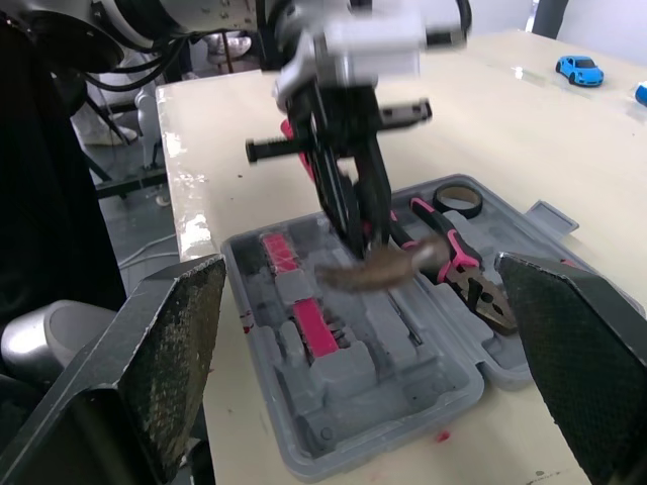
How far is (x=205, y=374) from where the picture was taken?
83 millimetres

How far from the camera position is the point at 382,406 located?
23.3 cm

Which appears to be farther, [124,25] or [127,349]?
[124,25]

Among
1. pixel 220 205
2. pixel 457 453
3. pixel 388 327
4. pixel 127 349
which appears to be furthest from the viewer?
pixel 220 205

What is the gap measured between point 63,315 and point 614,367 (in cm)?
43.0

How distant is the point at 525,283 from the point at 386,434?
14.5 centimetres

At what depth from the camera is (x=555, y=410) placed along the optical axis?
0.256ft

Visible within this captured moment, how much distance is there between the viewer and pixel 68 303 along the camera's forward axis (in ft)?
1.285

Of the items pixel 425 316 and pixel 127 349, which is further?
pixel 425 316

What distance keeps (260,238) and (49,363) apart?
216 millimetres

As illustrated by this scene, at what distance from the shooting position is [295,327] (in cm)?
26.0

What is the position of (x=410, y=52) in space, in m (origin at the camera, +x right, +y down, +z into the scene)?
(0.037, -0.079, 0.162)

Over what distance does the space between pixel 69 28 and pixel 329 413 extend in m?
0.321

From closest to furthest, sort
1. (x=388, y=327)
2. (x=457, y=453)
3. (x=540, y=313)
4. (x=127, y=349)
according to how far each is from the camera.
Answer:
(x=127, y=349) < (x=540, y=313) < (x=457, y=453) < (x=388, y=327)

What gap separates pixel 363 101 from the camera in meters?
0.216

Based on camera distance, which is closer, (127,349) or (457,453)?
(127,349)

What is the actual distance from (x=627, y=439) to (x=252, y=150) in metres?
0.211

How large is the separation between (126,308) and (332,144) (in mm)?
171

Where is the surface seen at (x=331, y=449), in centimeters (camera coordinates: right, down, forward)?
(0.5, 10.8, 20.5)

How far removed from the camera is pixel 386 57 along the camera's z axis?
16.2 centimetres

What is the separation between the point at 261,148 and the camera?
23.2cm

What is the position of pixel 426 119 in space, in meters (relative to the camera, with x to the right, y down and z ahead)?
(0.064, -0.075, 0.239)

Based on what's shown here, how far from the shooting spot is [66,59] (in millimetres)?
307
